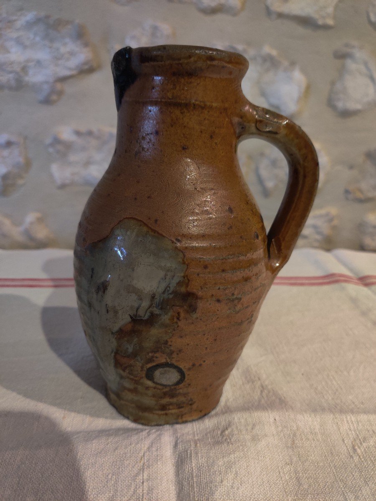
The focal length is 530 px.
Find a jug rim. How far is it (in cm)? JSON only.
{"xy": [180, 58], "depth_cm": 30.9}
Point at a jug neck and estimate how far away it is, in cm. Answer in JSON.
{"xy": [178, 75], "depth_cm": 31.4}
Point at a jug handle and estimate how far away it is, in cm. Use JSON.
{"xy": [296, 177], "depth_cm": 37.0}
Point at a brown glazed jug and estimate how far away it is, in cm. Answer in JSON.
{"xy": [183, 231], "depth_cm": 31.2}
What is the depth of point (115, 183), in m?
0.331
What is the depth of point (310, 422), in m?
0.384
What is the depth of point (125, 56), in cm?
32.2
